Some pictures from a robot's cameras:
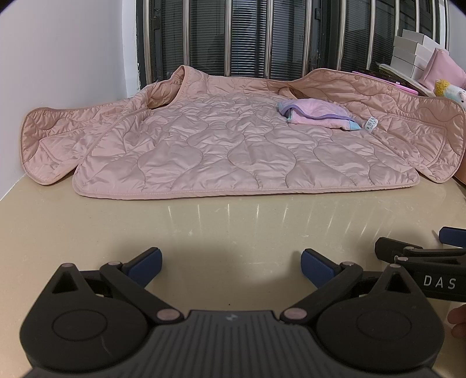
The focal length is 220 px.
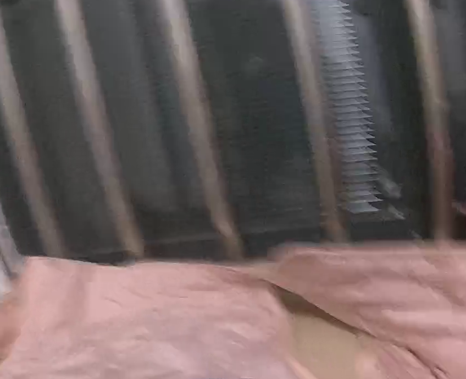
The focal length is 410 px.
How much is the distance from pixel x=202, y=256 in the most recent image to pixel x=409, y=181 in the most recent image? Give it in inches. 11.7
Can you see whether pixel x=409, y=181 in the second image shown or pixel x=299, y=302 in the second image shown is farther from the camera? pixel x=409, y=181 in the second image shown
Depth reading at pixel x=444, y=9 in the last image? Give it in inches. 15.4
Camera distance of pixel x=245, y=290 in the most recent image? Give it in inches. 17.8
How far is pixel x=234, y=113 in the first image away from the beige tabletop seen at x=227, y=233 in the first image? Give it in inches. 12.7
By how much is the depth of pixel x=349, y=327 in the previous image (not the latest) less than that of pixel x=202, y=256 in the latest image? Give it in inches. 19.4
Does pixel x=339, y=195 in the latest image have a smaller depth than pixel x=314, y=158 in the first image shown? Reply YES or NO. NO
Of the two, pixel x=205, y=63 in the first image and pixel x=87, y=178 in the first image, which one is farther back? pixel x=205, y=63 in the first image
